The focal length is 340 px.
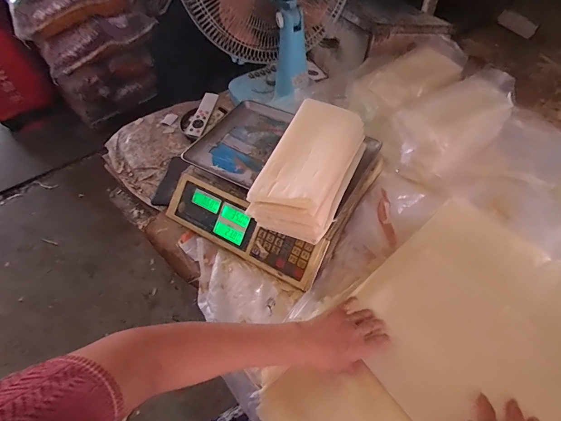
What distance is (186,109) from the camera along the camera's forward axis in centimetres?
95.3

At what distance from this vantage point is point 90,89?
1.48 m

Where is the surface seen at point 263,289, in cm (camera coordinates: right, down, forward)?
(-2.9, 13.4, 57.9)

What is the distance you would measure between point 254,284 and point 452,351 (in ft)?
1.07

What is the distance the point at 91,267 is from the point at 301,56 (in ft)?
3.17

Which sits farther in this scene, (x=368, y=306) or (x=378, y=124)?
(x=378, y=124)

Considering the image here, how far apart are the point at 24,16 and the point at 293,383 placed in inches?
60.25

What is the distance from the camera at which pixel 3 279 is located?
1.15 metres

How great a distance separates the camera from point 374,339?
0.47m

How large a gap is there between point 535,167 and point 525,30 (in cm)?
75.8

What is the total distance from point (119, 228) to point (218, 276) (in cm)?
85.0

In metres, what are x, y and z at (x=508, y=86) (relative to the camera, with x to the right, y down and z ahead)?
(0.512, -0.278, 0.764)

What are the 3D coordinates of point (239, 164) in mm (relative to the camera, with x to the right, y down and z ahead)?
(-79, -88, 658)

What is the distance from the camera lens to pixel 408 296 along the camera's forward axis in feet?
1.83

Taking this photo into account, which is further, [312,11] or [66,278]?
[66,278]

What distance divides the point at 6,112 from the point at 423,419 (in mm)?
2028

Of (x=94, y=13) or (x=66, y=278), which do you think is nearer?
(x=66, y=278)

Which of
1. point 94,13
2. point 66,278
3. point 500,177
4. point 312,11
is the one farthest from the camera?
point 94,13

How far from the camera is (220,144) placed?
0.70 m

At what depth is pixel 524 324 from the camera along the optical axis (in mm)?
527

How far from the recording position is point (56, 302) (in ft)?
3.59

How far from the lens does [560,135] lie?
31.77 inches

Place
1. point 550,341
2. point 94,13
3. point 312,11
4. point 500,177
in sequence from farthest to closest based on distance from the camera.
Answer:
1. point 94,13
2. point 312,11
3. point 500,177
4. point 550,341
